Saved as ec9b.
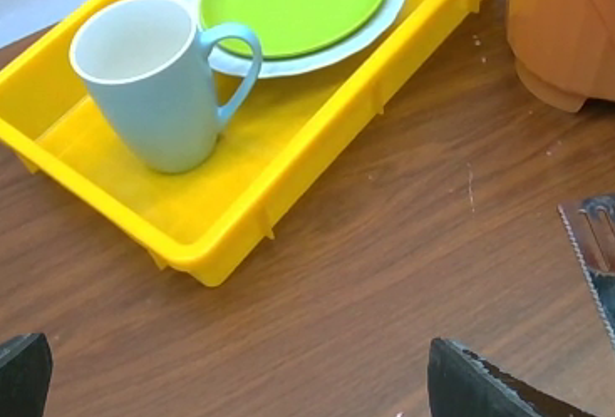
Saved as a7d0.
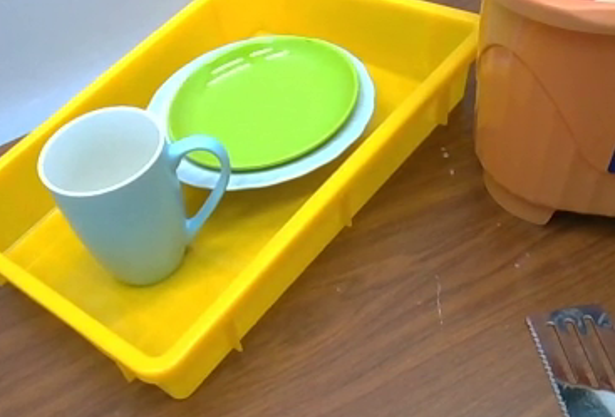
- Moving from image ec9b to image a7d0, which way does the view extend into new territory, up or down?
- Up
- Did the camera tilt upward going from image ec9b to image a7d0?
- Yes
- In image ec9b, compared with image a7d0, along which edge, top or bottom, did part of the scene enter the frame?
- Bottom
